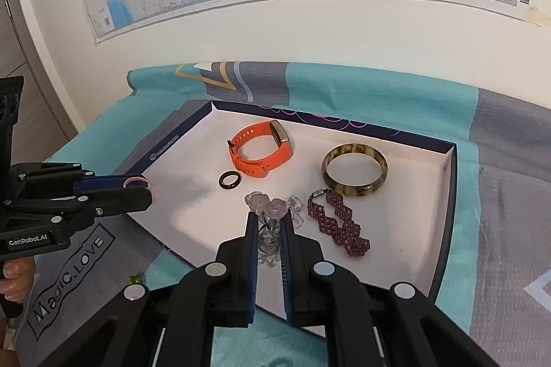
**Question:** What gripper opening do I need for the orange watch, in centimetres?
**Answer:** 6.1cm.

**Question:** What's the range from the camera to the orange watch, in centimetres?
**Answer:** 24.4cm.

